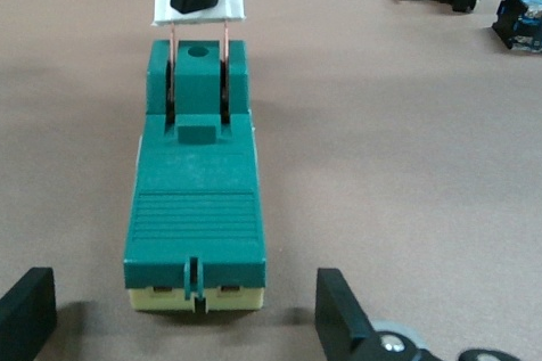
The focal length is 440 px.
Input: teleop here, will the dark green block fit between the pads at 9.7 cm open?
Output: yes
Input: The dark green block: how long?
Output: I make the dark green block about 10.8 cm.
